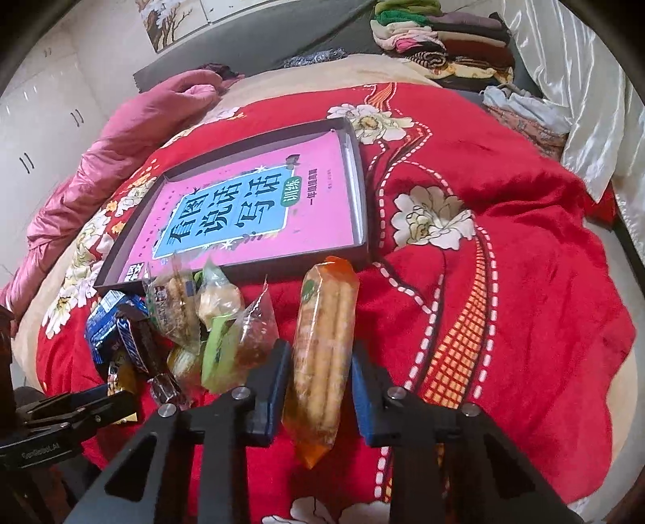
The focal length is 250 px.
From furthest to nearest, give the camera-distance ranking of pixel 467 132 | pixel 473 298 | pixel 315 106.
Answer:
pixel 315 106
pixel 467 132
pixel 473 298

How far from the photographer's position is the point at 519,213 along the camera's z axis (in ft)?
0.57

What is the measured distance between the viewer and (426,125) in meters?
0.26

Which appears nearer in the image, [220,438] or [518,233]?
[220,438]

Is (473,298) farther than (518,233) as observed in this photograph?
No

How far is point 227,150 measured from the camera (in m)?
0.30

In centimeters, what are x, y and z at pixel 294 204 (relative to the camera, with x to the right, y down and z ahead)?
(-2.4, -7.3, 22.5)

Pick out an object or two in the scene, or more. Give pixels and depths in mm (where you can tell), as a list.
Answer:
- red floral blanket [504,290]: 134 mm
- orange bread-stick packet [322,355]: 104 mm
- shallow box [359,194]
- pink book [257,205]: 238 mm

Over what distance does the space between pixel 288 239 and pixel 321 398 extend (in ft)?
0.45

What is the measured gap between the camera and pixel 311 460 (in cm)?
8.9

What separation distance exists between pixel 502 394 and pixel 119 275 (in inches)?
15.48

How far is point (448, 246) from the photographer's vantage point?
0.510 ft

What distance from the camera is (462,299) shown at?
0.449ft

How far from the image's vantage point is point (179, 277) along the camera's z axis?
0.457 ft

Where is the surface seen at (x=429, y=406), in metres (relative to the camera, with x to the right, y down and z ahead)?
(0.038, 0.044, 0.073)

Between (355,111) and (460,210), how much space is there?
0.960ft

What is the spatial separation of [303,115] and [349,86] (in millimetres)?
280

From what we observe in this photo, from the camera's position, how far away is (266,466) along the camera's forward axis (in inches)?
4.46
